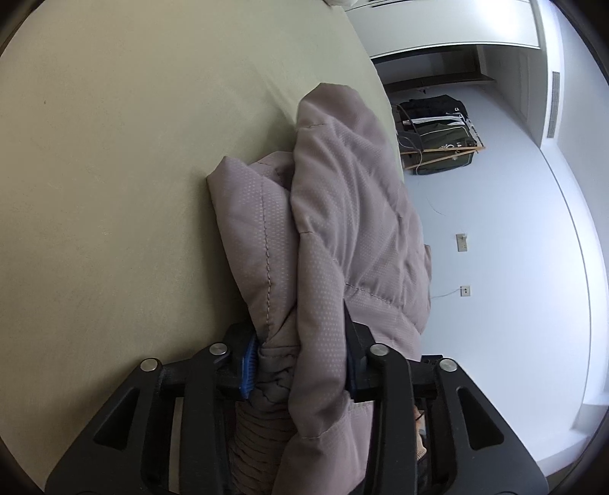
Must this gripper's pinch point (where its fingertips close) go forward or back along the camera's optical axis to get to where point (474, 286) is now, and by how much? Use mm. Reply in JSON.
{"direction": "forward", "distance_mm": 1435}

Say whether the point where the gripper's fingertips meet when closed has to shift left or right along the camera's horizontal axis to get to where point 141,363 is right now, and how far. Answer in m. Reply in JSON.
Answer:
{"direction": "left", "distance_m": 0.058}

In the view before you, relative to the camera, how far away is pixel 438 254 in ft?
6.067

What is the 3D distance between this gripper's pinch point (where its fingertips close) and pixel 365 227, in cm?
6.5

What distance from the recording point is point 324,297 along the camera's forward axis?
0.089 metres

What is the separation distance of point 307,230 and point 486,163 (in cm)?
279.8

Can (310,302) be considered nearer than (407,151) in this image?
Yes

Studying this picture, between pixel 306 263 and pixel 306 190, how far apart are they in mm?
36

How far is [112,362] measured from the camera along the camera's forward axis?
0.059 meters

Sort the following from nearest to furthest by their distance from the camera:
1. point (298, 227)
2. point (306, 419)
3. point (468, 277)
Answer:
1. point (306, 419)
2. point (298, 227)
3. point (468, 277)

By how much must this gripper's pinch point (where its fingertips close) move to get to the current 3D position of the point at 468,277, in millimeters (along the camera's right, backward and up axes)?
(1428, -1491, -201)

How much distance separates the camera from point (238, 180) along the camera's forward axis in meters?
0.097

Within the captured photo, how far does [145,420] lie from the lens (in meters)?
0.042

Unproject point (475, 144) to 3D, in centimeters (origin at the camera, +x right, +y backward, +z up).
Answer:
(179.4, -172.7, 106.9)

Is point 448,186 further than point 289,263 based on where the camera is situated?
Yes

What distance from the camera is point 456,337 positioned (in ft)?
4.932

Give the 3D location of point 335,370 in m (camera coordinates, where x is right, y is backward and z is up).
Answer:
(0.013, -0.076, -0.043)

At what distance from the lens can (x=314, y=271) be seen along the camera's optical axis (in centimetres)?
9.3

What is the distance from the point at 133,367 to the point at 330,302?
0.084m

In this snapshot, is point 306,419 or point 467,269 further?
point 467,269

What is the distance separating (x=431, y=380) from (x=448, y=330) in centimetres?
199.2

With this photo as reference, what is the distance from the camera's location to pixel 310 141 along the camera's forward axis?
121 mm

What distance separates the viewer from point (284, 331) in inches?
3.49

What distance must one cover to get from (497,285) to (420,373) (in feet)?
6.994

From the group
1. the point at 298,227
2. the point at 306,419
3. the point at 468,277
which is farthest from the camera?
the point at 468,277

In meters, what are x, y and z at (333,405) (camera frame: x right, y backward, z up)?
(0.013, -0.075, -0.059)

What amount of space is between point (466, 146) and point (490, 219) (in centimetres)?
78.2
